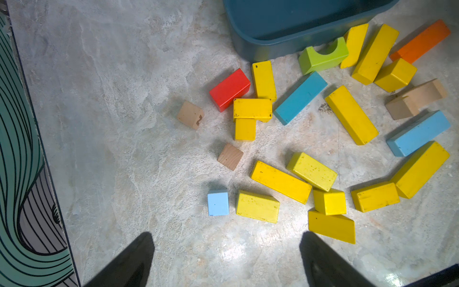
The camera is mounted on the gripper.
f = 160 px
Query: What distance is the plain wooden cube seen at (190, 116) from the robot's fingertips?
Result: 17.6 cm.
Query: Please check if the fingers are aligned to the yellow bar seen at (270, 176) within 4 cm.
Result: No.
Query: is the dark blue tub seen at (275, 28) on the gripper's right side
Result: Yes.
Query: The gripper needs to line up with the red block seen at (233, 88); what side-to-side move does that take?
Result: 1.0 cm to the right.
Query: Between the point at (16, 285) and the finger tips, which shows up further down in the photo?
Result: The point at (16, 285).
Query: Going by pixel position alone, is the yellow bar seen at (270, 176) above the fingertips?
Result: Yes.
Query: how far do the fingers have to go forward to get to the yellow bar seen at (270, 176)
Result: 13.6 cm.
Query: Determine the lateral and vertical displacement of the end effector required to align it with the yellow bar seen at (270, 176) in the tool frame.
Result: 6.6 cm to the right, then 6.3 cm down.
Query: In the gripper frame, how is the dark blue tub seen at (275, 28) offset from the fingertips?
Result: 8.1 cm to the right, then 13.0 cm up, then 26.1 cm forward.
